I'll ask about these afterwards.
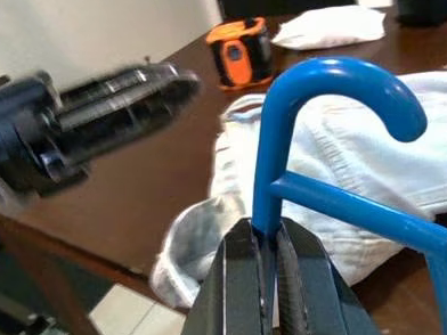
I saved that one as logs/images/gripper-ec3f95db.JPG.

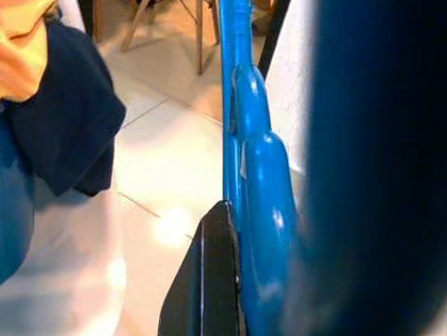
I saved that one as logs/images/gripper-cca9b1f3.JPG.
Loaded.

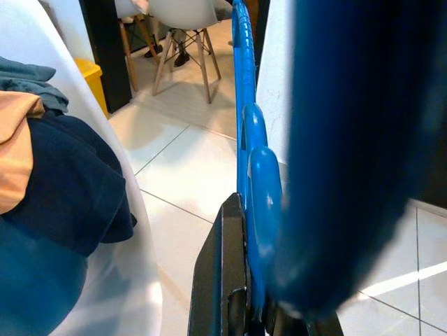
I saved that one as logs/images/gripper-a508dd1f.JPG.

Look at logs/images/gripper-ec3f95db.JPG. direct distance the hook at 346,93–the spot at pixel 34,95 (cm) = 17.0
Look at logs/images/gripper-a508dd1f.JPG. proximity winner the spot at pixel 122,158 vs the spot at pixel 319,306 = spot at pixel 319,306
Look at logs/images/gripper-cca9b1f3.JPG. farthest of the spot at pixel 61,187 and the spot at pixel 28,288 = spot at pixel 28,288
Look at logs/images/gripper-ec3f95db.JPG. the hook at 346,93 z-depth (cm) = 8.3
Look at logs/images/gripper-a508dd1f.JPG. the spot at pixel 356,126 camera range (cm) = 6.7
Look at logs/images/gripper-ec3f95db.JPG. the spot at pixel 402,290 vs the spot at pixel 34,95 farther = spot at pixel 402,290
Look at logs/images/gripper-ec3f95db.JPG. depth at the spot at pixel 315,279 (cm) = 8.2
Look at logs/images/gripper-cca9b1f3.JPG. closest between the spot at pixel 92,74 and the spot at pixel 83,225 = spot at pixel 92,74
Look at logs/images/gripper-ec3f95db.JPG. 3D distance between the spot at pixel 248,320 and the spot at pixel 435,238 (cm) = 4.2
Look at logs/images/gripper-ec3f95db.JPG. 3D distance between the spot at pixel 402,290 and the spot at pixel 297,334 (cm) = 23.4
